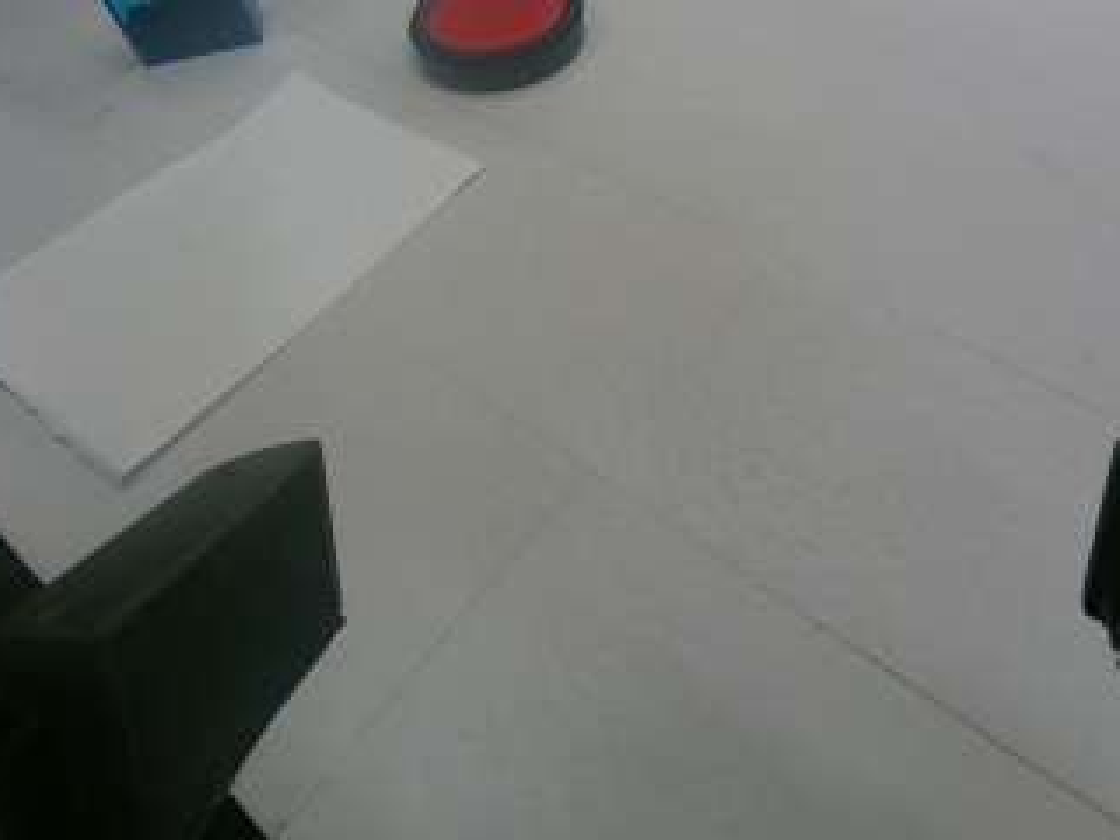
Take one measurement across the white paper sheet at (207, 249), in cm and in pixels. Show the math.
True size ≈ 15.0 cm
Opposite edges: (28, 401), (371, 113)
Size in the image = √((371 − 28)² + (401 − 113)²) = 448 px
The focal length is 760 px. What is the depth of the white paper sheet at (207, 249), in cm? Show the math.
Distance = focal length × true size / size in the image = 760 × 15.0 / 448 = 25.4 cm
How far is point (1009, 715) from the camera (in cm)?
16.2
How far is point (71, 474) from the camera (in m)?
0.212
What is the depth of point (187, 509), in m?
0.075
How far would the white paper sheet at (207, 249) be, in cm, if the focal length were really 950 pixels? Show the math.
Distance = focal length × true size / size in the image = 950 × 15.0 / 448 = 31.8 cm
